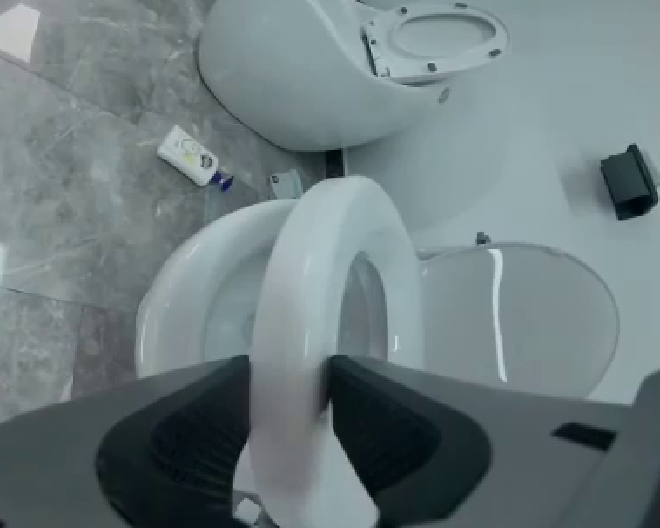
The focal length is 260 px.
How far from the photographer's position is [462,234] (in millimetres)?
847

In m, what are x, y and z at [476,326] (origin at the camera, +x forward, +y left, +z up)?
(0.508, -0.293, -0.129)

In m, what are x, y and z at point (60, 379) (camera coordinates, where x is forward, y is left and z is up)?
(0.302, 0.448, -0.220)

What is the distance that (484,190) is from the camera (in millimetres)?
822

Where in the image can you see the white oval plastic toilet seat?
(316, 274)

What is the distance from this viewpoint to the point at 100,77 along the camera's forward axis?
354 mm

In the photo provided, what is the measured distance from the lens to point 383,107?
2.155 ft

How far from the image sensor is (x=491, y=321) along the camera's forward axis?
0.50 metres

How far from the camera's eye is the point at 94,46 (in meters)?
0.33

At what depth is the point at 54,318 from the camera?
0.31 metres

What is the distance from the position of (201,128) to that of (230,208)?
24.2 cm

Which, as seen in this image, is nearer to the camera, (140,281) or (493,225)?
(140,281)

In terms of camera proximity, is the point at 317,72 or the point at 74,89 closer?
the point at 74,89

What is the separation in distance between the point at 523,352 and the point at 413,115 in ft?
2.24

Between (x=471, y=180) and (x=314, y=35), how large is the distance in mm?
690

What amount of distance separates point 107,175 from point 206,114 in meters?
0.36

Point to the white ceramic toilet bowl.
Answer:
[178, 298]

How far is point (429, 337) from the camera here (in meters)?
0.53

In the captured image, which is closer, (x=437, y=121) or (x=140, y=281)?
(x=140, y=281)
